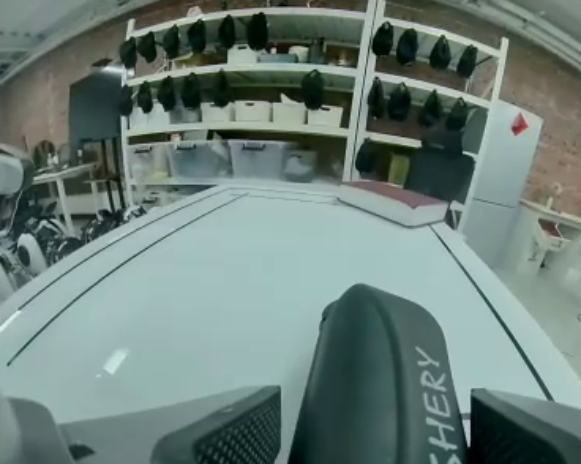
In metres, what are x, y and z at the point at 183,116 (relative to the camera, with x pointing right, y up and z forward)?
(-0.880, 0.918, 1.928)

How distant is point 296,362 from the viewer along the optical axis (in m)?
0.148

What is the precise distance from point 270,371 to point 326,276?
12.7 centimetres

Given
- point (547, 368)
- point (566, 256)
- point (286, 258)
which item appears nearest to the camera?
point (547, 368)

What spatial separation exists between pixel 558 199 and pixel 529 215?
85.1cm

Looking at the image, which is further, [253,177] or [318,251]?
[253,177]

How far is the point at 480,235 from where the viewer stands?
5.602 feet

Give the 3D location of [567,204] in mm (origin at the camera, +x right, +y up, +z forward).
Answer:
(3396, 562, 1733)

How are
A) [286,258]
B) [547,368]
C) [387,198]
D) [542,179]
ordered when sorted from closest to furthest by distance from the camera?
[547,368]
[286,258]
[387,198]
[542,179]

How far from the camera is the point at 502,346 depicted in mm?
130

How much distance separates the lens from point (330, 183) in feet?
6.301

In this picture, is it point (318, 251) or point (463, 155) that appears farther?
point (463, 155)

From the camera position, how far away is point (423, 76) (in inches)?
71.40

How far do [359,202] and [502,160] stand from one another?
186.6 centimetres

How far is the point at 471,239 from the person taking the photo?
1.743 metres

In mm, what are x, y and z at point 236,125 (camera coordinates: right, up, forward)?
(-432, 793, 1850)

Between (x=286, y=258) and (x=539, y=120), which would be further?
(x=539, y=120)

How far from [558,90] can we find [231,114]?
3.362m

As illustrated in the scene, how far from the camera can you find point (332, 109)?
1.663m

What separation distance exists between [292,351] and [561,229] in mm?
3193

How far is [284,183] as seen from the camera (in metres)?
1.903

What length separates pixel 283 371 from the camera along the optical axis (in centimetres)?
14.1
